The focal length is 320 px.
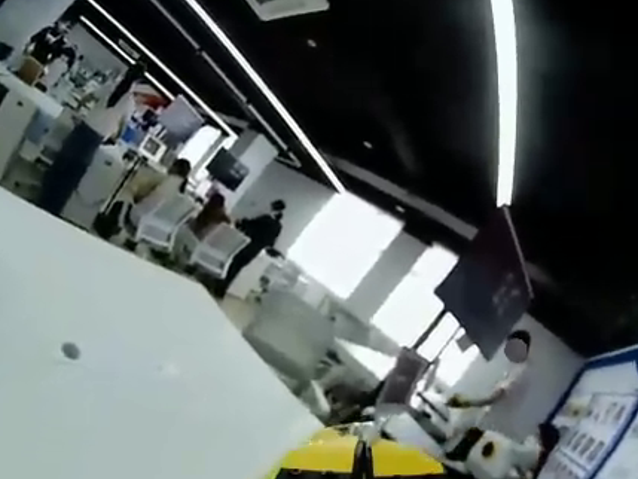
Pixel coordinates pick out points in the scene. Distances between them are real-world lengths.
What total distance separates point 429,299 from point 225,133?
18.069 feet

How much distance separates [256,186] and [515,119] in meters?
6.036

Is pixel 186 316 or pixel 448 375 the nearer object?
pixel 186 316

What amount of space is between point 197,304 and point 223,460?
0.688m

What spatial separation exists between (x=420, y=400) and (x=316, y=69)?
3.546m

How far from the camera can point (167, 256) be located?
10.486 ft

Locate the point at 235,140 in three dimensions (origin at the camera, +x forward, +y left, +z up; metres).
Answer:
(6.472, 1.836, 2.178)

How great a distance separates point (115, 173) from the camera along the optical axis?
252.6cm

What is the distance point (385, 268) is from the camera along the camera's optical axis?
16.701 feet

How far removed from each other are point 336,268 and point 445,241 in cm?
189.1

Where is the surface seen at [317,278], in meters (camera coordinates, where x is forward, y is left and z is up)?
(5.458, 0.027, -0.684)

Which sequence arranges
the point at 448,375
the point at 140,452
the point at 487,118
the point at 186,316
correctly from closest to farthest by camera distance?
the point at 140,452 → the point at 186,316 → the point at 487,118 → the point at 448,375

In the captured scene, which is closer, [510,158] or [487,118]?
[510,158]

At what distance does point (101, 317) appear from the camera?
1.822ft

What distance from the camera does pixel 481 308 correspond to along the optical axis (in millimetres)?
922

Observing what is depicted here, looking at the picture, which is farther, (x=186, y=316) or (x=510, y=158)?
(x=510, y=158)

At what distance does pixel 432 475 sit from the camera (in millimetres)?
64

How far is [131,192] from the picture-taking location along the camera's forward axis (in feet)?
8.208

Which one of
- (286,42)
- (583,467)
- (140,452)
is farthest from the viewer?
(286,42)

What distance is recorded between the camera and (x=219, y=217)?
123.90 inches

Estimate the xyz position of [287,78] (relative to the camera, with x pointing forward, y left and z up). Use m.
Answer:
(3.924, 0.491, 2.232)

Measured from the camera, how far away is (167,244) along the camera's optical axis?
106.93 inches

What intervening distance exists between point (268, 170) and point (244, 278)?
3.527 m
